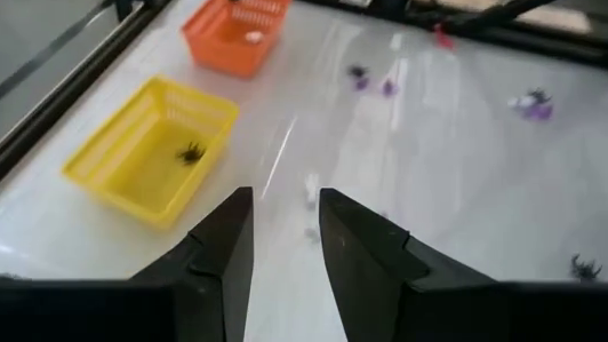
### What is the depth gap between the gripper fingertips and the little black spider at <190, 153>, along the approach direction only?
About 29.0 cm, forward only.

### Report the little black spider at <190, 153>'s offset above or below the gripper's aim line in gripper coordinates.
The gripper should go 10.1 cm down.

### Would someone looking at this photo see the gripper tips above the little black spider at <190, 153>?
No.

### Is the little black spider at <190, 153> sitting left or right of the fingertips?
Easy: left.

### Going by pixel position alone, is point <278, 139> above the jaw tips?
Yes.

